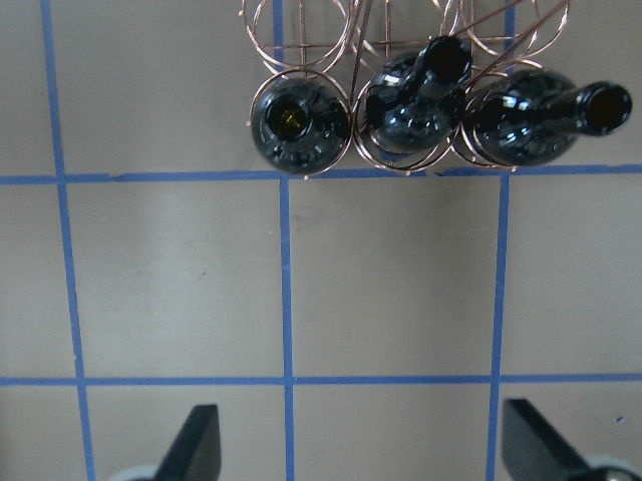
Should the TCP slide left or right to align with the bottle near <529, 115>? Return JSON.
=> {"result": "right"}
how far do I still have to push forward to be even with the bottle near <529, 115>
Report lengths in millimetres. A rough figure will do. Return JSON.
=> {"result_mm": 166}
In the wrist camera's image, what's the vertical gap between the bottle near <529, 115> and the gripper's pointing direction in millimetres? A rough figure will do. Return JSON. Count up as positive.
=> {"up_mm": 129}
